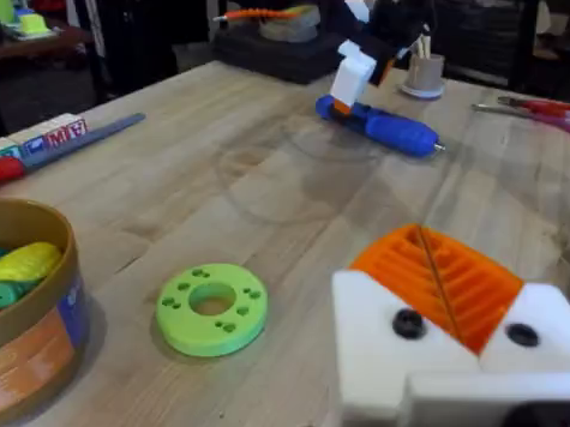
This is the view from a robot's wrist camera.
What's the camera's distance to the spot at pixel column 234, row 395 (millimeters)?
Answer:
311 millimeters
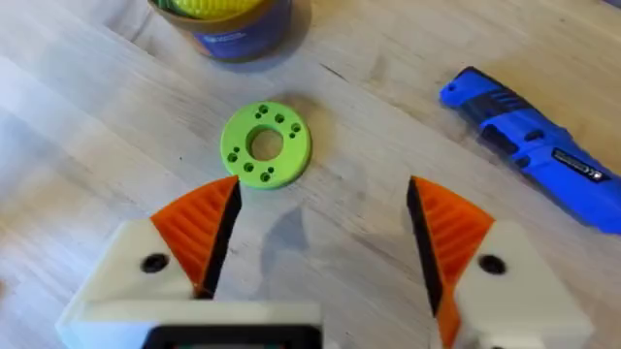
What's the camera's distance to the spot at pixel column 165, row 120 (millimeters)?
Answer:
381 millimeters
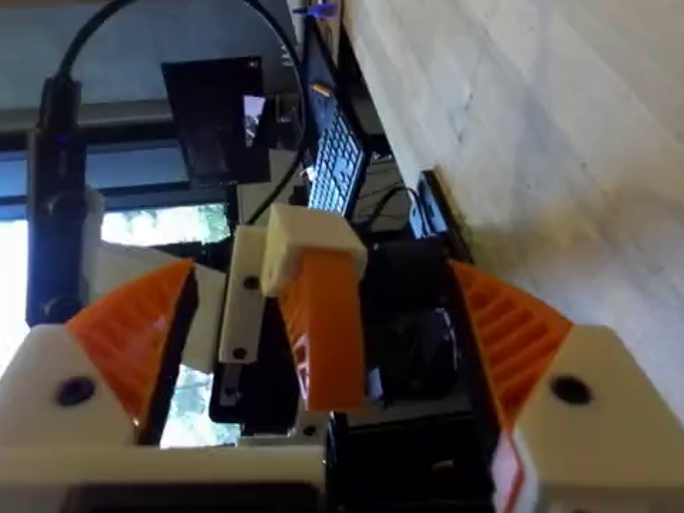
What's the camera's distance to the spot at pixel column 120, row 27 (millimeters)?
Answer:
2893 millimeters
